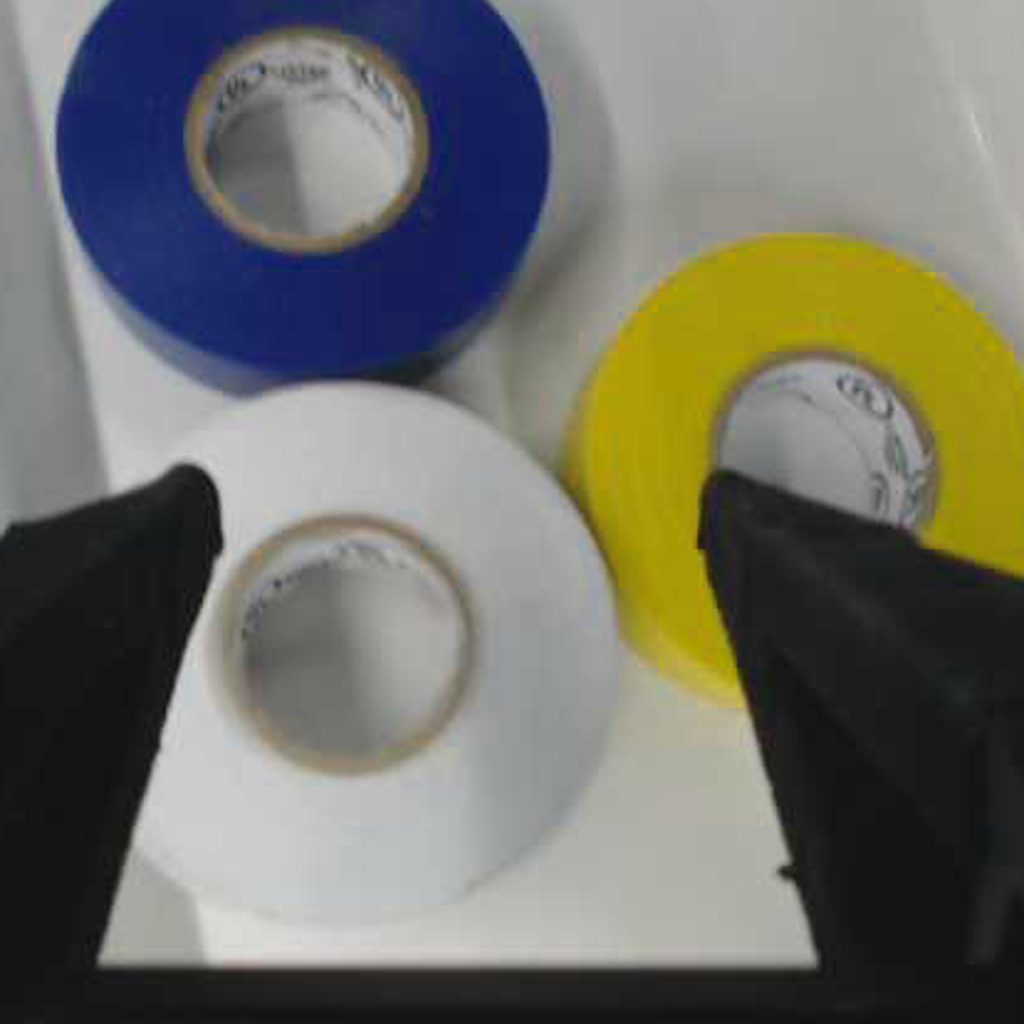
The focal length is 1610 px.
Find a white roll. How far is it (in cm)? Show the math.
Location: (525, 678)
Endpoints: (360, 924), (412, 392)
Size in the image = sqrt((412 - 360)^2 + (924 - 392)^2) = 535 px
Physical size: about 7.4 cm
Distance = focal length * physical size / size in the image = 1610 * 7.4 / 535 = 22.3 cm
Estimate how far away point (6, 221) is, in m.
0.253
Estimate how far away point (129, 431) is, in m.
0.247
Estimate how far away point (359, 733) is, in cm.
24.0
